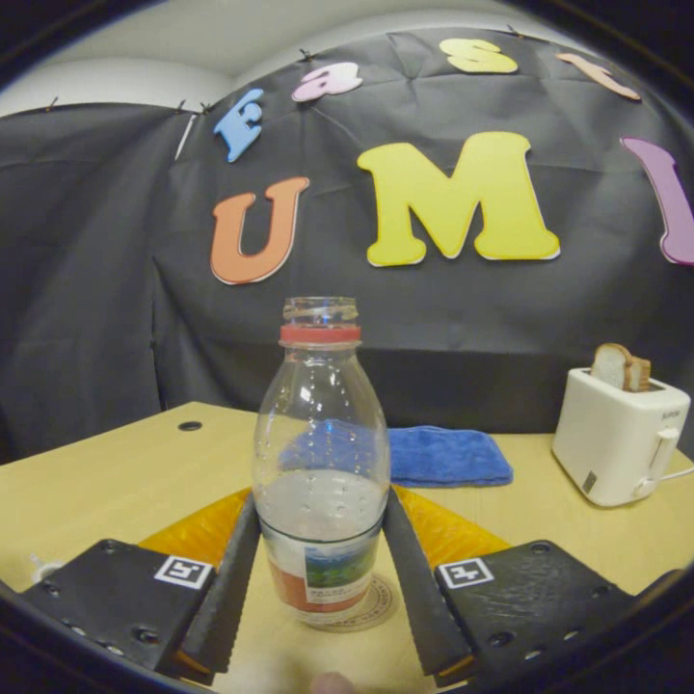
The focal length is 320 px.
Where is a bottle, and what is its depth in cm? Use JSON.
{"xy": [321, 466], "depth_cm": 10.8}
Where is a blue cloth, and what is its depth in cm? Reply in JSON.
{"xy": [441, 456], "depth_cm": 42.0}
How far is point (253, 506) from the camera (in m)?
0.127
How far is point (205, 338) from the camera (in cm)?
82.0
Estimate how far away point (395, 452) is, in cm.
44.4
